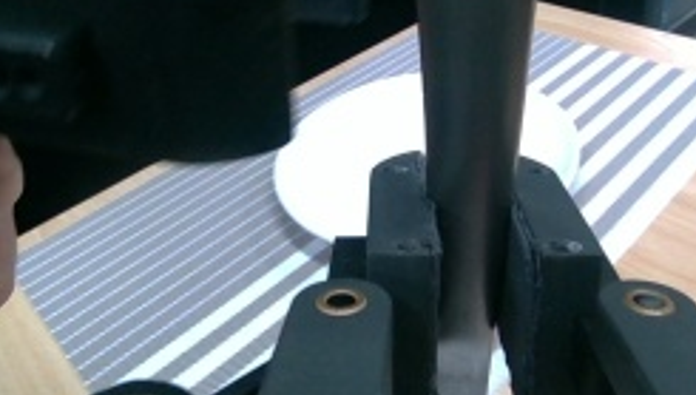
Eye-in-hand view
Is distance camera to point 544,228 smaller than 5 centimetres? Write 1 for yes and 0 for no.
0
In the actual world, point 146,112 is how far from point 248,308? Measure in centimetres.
about 29.4 centimetres
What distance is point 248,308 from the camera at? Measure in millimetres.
about 352 millimetres
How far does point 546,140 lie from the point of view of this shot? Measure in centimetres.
about 40.3 centimetres
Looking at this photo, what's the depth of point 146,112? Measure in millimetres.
about 68 millimetres
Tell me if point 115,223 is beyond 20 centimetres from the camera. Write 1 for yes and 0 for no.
1
